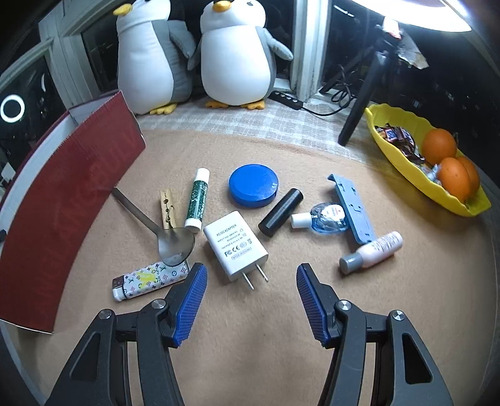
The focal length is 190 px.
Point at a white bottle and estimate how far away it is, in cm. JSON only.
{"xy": [375, 251], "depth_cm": 14.3}
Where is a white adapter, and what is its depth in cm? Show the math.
Location: (233, 241)
Edges: (220, 262), (259, 241)
Apparent size = √((259 - 220)² + (262 - 241)²) = 44 px
True size ≈ 3.4 cm
Distance = focal length · true size / apparent size = 190 · 3.4 / 44 = 14.7 cm
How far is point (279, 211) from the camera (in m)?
0.171
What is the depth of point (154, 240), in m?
0.174
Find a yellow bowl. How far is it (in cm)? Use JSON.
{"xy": [379, 114], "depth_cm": 23.0}
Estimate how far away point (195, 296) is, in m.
0.094
